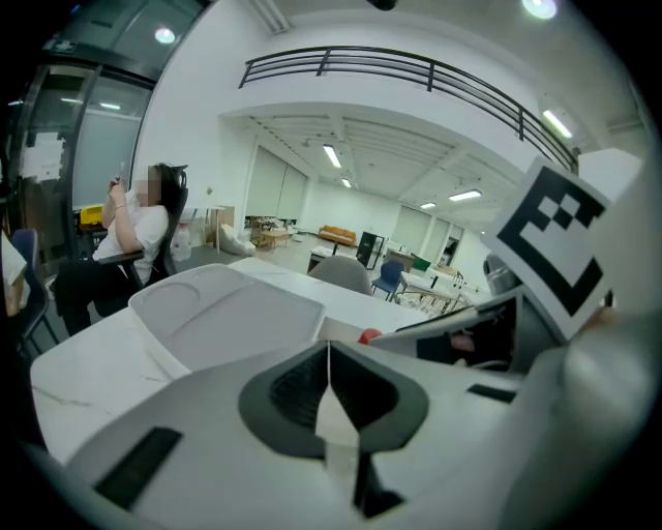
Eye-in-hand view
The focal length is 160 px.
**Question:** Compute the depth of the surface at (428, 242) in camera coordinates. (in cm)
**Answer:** 494.9 cm.

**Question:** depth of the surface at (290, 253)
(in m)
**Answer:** 3.781 m.

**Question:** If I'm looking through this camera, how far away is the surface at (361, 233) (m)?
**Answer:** 5.227 m.

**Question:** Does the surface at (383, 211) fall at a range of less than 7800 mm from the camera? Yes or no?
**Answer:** Yes.

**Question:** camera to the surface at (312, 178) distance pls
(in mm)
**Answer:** 5069 mm.

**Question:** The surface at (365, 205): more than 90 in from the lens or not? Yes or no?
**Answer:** Yes.

